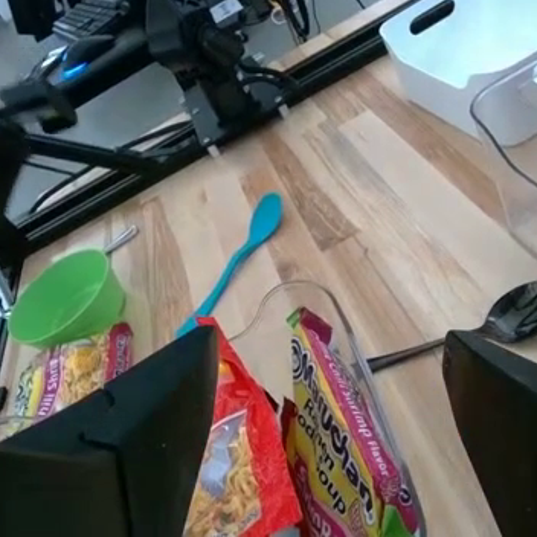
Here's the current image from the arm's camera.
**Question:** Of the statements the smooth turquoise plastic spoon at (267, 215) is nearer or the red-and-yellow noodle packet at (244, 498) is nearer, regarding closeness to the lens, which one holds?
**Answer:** the red-and-yellow noodle packet is nearer

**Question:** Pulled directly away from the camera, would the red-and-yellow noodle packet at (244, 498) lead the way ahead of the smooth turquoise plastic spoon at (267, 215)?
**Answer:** no

